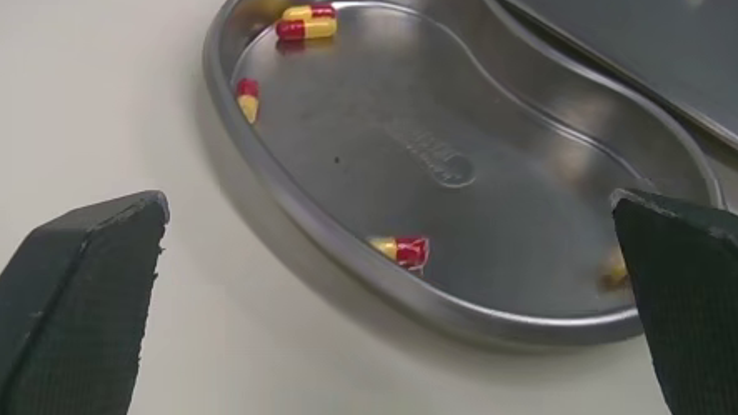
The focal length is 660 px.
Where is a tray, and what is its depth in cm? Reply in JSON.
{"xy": [433, 122], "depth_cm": 22.5}
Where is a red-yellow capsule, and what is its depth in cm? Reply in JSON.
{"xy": [249, 85], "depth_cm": 22.4}
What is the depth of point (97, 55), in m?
0.233
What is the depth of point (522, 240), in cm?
19.0
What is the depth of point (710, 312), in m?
0.076
